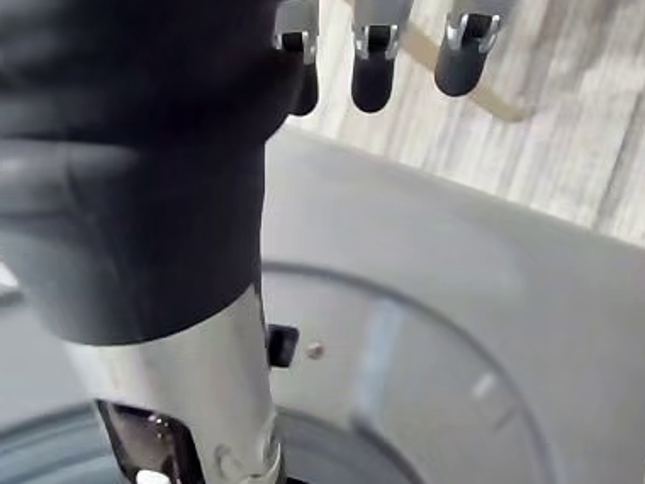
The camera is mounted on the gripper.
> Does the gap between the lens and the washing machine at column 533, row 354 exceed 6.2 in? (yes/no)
Yes
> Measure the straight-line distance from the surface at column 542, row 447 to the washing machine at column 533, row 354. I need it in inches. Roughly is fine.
2 in
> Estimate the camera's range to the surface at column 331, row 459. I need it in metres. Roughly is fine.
0.22 m
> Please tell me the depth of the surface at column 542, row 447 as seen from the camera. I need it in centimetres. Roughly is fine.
29 cm
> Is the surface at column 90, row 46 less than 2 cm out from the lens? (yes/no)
No
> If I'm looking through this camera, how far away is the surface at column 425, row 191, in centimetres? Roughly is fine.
22 cm
